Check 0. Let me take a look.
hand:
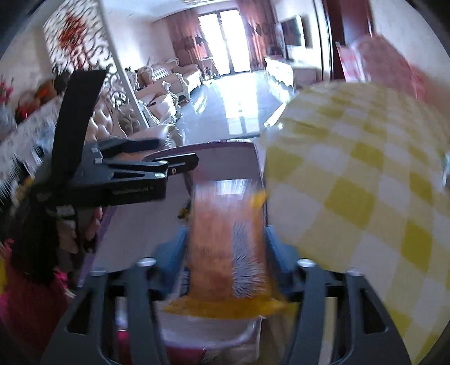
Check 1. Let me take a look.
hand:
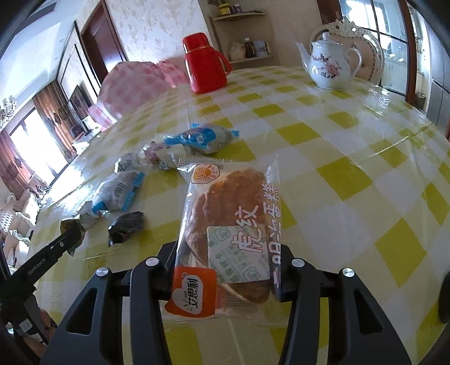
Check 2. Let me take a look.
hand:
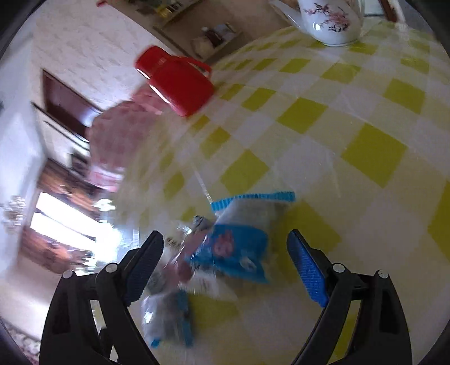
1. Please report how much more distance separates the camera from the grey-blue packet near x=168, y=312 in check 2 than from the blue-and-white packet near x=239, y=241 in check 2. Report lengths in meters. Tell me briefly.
Estimated 0.03 m.
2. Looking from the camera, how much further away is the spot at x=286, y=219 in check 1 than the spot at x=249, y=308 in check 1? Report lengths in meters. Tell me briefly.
It's 0.09 m farther away.
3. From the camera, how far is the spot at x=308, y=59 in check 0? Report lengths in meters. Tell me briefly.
Roughly 2.34 m from the viewpoint.
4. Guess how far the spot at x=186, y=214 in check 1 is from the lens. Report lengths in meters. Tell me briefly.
That's 0.09 m.
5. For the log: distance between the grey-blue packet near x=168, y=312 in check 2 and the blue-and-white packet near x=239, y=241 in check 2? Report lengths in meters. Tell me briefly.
That's roughly 0.13 m.
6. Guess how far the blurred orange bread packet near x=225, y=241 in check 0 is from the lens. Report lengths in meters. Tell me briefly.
Estimated at 0.08 m.
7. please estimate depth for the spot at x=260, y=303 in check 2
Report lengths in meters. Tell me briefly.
It's roughly 0.12 m from the lens.
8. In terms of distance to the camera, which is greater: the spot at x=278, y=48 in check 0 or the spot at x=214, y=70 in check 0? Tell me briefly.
The spot at x=214, y=70 in check 0 is the farther one.
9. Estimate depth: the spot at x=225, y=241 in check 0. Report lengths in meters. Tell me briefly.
It's roughly 0.08 m from the lens.
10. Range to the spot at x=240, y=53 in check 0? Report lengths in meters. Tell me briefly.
About 3.80 m.
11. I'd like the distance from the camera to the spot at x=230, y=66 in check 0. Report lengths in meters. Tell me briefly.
4.11 m.
